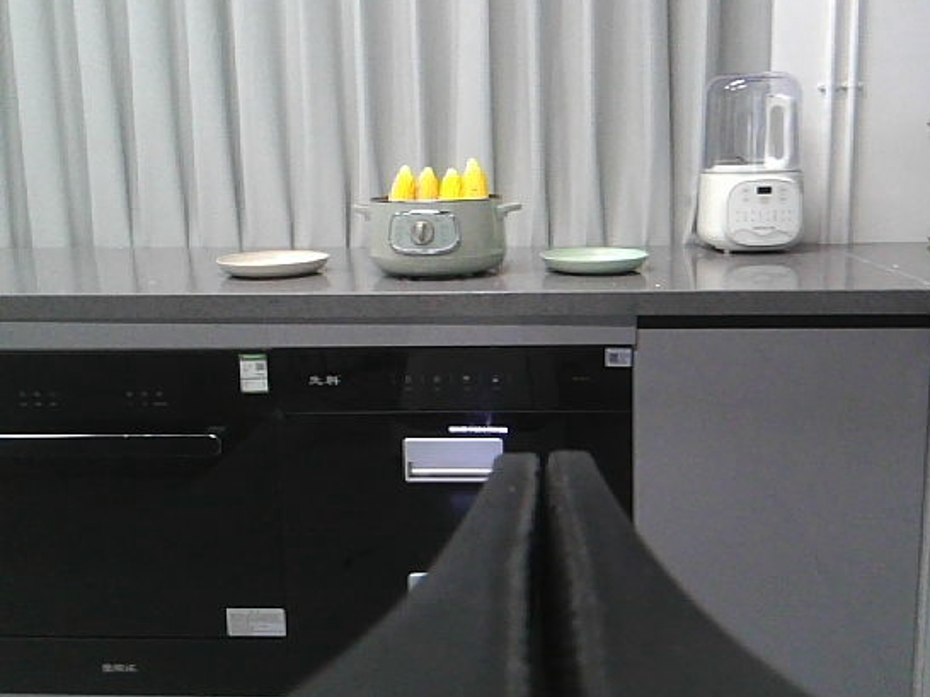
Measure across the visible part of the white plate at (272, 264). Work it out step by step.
Physical size ≈ 18.7 cm
Endpoints: (217, 264), (324, 264)
Size in pixels = 324 - 217 = 107 px
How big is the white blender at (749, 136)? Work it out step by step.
Physical size ≈ 35.9 cm
Endpoints: (749, 74), (749, 249)
Size in pixels = 249 - 74 = 175 px
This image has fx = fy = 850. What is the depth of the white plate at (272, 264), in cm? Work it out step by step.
Distance = focal length · physical size / size in pixels = 850 · 18.7 / 107 = 148.6 cm
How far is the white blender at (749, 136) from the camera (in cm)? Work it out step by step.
Distance = focal length · physical size / size in pixels = 850 · 35.9 / 175 = 174.4 cm
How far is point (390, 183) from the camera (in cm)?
196.0
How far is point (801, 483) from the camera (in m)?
1.383
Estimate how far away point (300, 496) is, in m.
1.413
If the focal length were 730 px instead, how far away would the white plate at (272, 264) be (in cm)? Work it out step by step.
Distance = focal length · physical size / size in pixels = 730 · 18.7 / 107 = 127.6 cm
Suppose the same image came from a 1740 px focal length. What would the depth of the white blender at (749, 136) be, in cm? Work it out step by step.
Distance = focal length · physical size / size in pixels = 1740 · 35.9 / 175 = 356.9 cm
